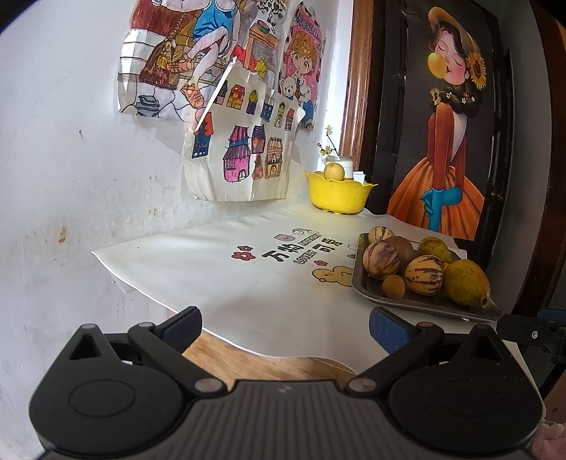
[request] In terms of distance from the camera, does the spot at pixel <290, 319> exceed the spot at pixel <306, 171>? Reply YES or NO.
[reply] NO.
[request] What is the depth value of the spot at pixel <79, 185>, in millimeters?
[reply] Close to 230 mm.
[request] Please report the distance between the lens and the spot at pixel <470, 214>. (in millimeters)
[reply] I'd say 1075 mm.
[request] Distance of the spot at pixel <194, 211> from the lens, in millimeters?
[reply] The spot at pixel <194, 211> sits about 421 mm away.
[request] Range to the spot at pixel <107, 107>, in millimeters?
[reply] Looks like 226 mm.
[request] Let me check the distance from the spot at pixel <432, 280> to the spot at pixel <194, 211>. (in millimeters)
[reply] Roughly 371 mm in a straight line.
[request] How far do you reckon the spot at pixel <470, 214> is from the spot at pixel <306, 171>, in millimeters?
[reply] Approximately 924 mm.
